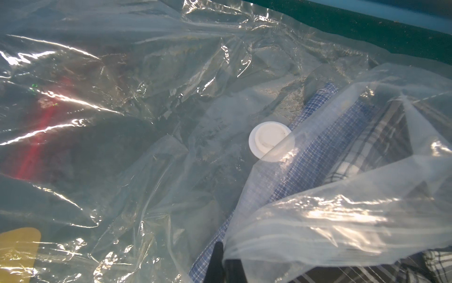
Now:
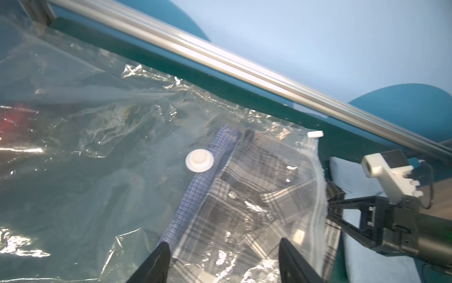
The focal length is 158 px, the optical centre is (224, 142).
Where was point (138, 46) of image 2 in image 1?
out of view
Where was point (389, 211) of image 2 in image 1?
moved
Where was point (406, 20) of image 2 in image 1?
out of view
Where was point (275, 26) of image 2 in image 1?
out of view
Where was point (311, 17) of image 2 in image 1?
out of view
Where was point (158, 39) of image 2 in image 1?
out of view
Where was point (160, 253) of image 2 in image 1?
on the gripper
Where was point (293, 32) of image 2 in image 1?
out of view
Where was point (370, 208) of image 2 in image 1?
moved
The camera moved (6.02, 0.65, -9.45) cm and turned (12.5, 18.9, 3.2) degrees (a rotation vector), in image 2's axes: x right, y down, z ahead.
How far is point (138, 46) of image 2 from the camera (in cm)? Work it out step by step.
In image 1: out of view, so can't triangulate
Depth by eye ~ 37.0 cm
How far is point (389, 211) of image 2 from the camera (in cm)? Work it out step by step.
In image 1: it moved, so can't triangulate
Depth by eye ~ 20.2 cm
